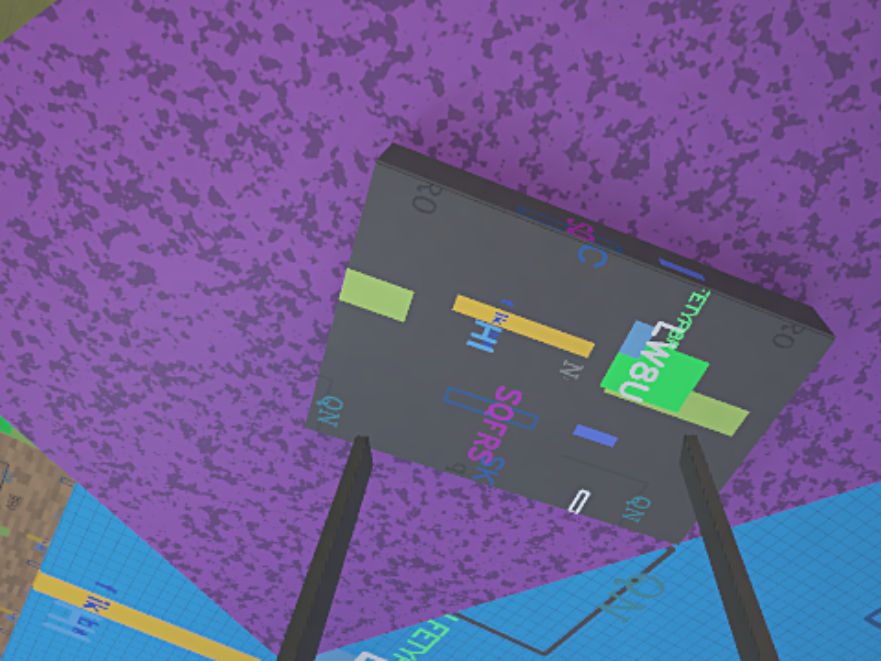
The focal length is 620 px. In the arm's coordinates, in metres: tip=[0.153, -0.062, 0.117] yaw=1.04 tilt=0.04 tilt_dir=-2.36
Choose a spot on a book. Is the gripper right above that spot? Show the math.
Book: pixel (549, 349)
Going straight down, the gripper lands at: (532, 313)
Error right in the image ≈ 0.007 m
Error up in the image ≈ -0.016 m
Image right, in the arm's axes = (cos(yaw), sin(yaw)) = (cos(1.04), sin(1.04)) = (0.506, 0.862)
Image up, in the arm's axes = (-sin(yaw), cos(yaw)) = (-0.862, 0.506)
Move = error right × image right + error up × image up = 0.007 × (0.506, 0.862) + (-0.016) × (-0.862, 0.506) = (0.017, -0.002) m
Target = tip + move = (0.153, -0.062) + (0.017, -0.002) = (0.170, -0.064) m
Length of the move = √(0.017² + (-0.002)²) = 0.017 m
Lined up (within 0.02 m)? 0.017 < 0.02, so yes
